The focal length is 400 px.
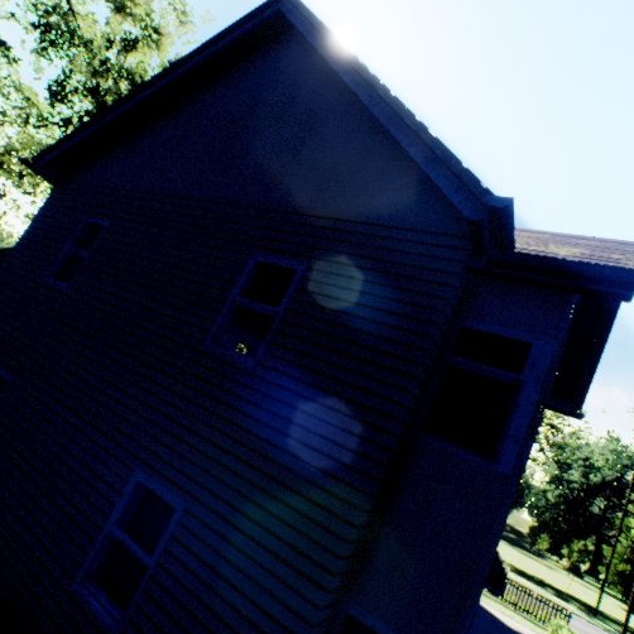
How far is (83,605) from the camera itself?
4.88m

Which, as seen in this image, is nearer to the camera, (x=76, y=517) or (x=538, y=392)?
(x=538, y=392)

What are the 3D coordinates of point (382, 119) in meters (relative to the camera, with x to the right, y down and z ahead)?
(0.89, -2.64, 5.64)

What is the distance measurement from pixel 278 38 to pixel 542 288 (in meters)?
7.58

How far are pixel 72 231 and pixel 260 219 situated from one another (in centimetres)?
501

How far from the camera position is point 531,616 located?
778 inches

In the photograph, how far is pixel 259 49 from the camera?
29.4 feet

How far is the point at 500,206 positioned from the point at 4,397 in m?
8.69

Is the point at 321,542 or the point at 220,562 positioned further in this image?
the point at 220,562

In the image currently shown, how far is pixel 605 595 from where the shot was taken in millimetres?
60111

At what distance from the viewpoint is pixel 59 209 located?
32.1ft

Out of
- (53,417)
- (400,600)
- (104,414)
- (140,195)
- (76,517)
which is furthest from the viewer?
(140,195)

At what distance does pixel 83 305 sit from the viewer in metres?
7.70

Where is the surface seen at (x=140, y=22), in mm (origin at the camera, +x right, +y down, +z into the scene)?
(-9574, -16024, 23771)

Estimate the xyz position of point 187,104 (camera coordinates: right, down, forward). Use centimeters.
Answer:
(-280, -461, 931)

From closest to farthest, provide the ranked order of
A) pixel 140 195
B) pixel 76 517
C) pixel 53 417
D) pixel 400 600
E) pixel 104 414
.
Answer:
pixel 400 600 < pixel 76 517 < pixel 104 414 < pixel 53 417 < pixel 140 195

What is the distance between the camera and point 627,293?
12.8 ft

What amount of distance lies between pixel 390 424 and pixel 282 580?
1.96 m

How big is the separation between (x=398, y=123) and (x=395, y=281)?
2.13m

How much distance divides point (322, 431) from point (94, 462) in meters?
3.65

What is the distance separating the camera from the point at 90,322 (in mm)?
7377

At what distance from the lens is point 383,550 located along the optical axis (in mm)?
4219

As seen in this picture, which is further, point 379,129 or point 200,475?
point 379,129
